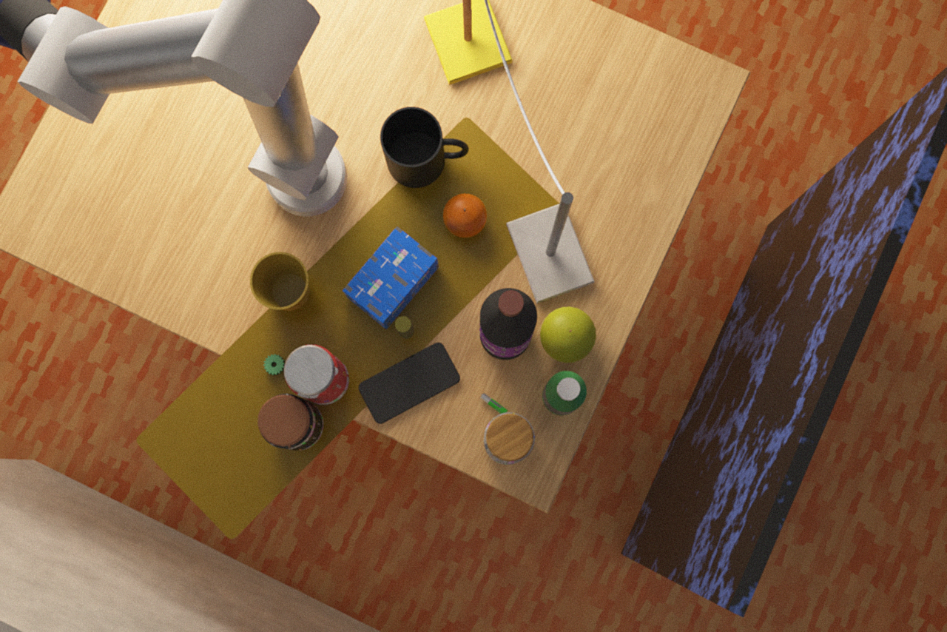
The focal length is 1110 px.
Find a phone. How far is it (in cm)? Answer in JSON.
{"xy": [409, 382], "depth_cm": 161.9}
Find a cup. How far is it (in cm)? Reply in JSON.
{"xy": [280, 281], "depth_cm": 164.6}
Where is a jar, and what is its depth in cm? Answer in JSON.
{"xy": [316, 374], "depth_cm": 147.5}
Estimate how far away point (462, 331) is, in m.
1.639
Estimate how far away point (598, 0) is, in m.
2.427
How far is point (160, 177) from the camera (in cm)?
167.5
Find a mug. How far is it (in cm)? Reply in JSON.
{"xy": [416, 146], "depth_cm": 167.5}
